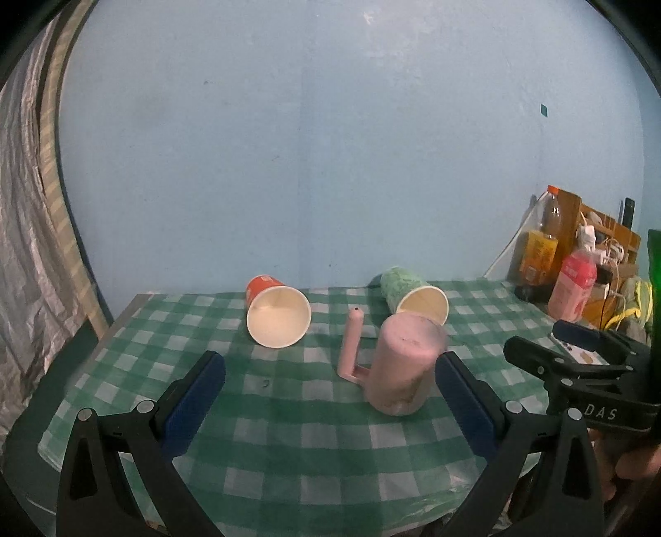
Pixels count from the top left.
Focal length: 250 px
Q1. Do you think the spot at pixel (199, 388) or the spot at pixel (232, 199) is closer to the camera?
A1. The spot at pixel (199, 388).

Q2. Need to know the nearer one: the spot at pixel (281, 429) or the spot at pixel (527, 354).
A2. The spot at pixel (527, 354).

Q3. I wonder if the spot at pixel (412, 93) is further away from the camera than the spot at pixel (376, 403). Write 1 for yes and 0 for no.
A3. 1

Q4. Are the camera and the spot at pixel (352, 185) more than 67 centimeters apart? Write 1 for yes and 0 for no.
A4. 0

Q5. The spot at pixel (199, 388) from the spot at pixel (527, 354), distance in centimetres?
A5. 17.3 centimeters.

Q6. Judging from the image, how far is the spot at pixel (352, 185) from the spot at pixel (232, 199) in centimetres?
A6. 20.4 centimeters.

